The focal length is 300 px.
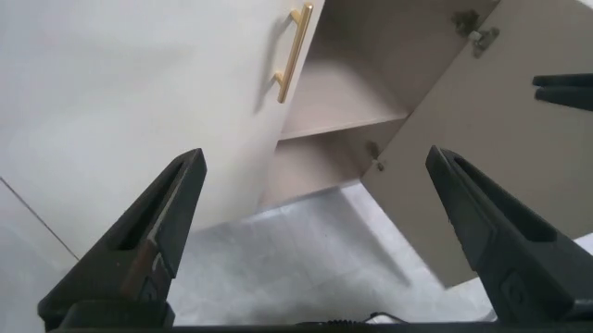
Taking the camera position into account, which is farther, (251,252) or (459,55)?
(251,252)

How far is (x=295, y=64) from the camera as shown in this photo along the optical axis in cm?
39.2

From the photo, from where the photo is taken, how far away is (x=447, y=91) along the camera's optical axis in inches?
25.95

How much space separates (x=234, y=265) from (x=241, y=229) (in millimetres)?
106

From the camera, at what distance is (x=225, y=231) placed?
863 mm

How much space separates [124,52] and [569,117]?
26.18 inches

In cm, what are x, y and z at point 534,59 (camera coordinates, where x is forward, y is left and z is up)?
(51.5, -41.3, 19.0)

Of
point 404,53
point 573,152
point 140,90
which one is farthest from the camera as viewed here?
point 404,53

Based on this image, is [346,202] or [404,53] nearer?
[404,53]

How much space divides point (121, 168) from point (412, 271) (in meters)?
0.910

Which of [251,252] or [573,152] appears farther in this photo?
[251,252]

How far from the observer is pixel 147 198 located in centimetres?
9.9

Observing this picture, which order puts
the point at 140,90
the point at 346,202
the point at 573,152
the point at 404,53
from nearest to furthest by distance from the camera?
1. the point at 140,90
2. the point at 573,152
3. the point at 404,53
4. the point at 346,202

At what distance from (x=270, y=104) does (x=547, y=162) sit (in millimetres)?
514

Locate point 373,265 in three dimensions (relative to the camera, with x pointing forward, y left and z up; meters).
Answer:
(0.959, -0.251, -0.304)

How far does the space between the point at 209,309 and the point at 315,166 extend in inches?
19.55

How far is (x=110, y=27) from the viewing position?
28.1cm

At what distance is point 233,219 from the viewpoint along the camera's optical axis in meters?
0.809

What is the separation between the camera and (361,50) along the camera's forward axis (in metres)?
0.865

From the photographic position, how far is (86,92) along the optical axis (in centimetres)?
32.3

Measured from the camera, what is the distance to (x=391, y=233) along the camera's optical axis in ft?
3.410

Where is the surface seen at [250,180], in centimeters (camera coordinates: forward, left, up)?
(66.3, 9.7, -2.4)

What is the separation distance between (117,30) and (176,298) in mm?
646
